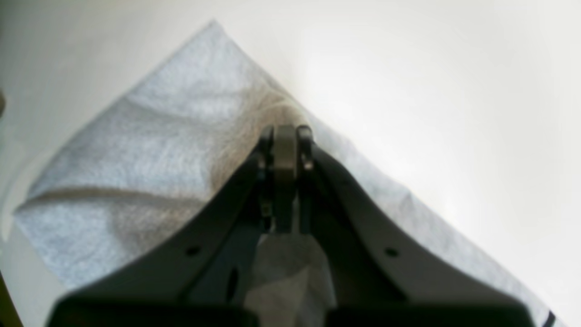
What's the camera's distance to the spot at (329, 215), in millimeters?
81 millimeters
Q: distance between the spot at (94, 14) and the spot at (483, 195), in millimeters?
385 millimeters
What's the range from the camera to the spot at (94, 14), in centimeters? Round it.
26 centimeters
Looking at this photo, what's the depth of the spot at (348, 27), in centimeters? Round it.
19 centimeters
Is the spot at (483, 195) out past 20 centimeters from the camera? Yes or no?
no
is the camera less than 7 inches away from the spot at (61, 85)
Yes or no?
no
